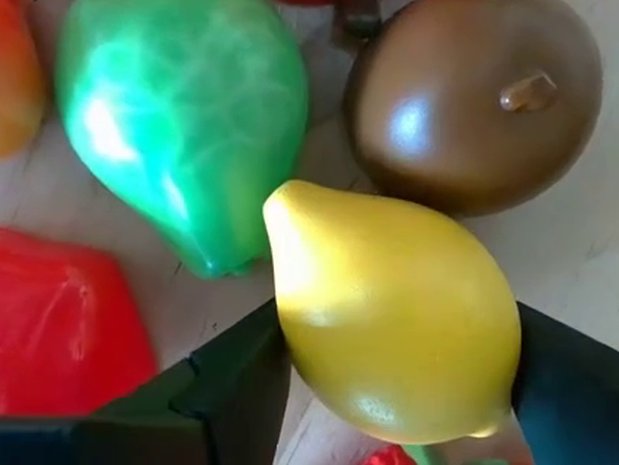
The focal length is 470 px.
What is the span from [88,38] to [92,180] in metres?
0.033

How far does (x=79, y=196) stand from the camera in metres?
0.106

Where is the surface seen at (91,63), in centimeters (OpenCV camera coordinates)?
(-3.6, -2.8, 8.2)

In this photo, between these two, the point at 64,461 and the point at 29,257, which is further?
the point at 29,257

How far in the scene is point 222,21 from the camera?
83 millimetres

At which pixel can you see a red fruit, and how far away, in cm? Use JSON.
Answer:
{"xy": [5, 330], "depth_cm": 9.1}

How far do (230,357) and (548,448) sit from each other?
0.185 feet

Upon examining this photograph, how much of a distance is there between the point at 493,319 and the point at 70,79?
8.3 cm

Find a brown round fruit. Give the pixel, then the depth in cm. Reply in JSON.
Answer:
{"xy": [478, 95], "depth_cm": 8.1}

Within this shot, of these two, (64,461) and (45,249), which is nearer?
(64,461)

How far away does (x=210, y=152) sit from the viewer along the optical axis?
86 mm

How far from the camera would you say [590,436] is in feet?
0.214

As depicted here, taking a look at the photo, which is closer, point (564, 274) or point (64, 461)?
point (64, 461)

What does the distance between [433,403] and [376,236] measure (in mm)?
29

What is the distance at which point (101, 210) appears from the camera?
0.107m

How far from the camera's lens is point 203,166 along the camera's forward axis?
86 mm

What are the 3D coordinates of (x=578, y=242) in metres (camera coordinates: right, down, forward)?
(0.070, 0.003, 0.117)

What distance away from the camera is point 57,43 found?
88 mm

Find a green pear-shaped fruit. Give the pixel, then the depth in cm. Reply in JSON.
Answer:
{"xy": [188, 111], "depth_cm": 8.3}

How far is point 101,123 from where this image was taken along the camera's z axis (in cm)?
8.4

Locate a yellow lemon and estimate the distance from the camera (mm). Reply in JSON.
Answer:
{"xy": [391, 321], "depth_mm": 74}
